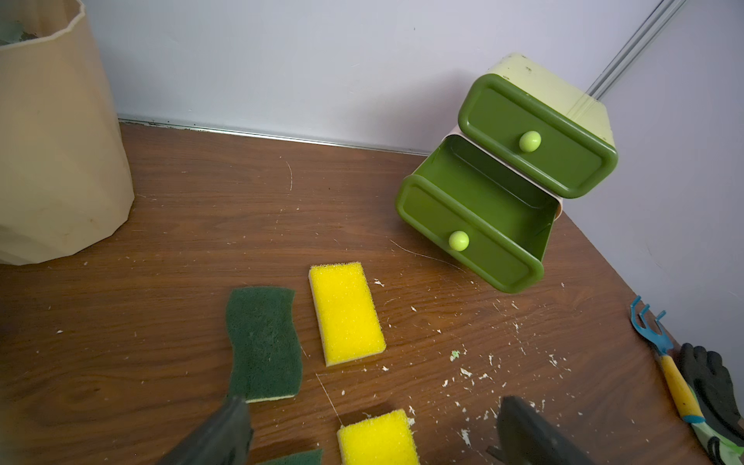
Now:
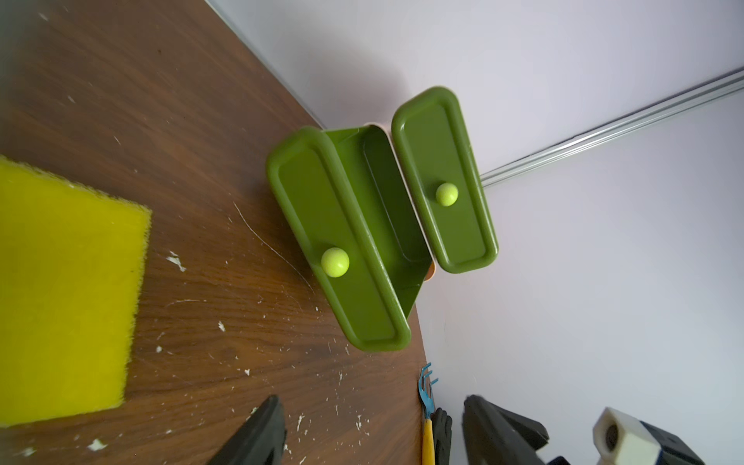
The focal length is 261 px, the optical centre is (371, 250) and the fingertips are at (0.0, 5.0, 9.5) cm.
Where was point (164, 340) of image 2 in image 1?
[390, 321]
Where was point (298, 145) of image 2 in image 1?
[406, 189]
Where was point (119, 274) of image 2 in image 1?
[362, 294]
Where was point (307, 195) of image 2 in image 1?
[424, 212]
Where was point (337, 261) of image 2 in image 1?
[459, 239]
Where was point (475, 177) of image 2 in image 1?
[551, 110]
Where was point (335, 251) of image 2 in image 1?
[455, 234]
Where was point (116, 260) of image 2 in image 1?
[359, 288]
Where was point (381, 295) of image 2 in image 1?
[502, 246]
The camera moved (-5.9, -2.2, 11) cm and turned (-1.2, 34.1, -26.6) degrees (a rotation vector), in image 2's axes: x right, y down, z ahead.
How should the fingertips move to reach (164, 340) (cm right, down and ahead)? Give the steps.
Match in image 1: (390, 321)
Lens distortion: small
With the camera's turn undone = (390, 321) rotated by (1.2, -34.1, 26.6) degrees = (185, 288)
Shift in y = 288 - 340 = -52 px
Pixels from centre = 288 - 250 = 38 px
Depth = (focal length · move down - pixels from centre · move ahead) / shift = (261 · (-2.2) - 38 · 11) / (-52) = (-574.2 - 418) / (-52) = -992.2 / (-52) = 19.1 cm
Right of the camera ≈ -15.2 cm
Down from the camera ≈ 6.0 cm
Offset = (right, down, depth) - fingertips = (-15.2, 6.0, 19.1) - (0.0, 5.0, 9.5) = (-15.2, 1.0, 9.6) cm
Is that point where the fingertips would close? no
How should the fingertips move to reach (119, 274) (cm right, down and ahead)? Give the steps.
Match in image 1: (362, 294)
Lens distortion: small, but non-square pixels can throw off triangulation
Estimated depth ≈ 15.6 cm
Right of the camera = (x - centre x) · depth / focal length = (119 - 371) · 15.6 / 261 = -15.1 cm
Down from the camera = (y - centre y) · depth / focal length = (274 - 250) · 15.6 / 261 = 1.4 cm
Offset = (right, down, depth) - fingertips = (-15.1, 1.4, 15.6) - (0.0, 5.0, 9.5) = (-15.1, -3.6, 6.1) cm
Is that point where the fingertips would close? no
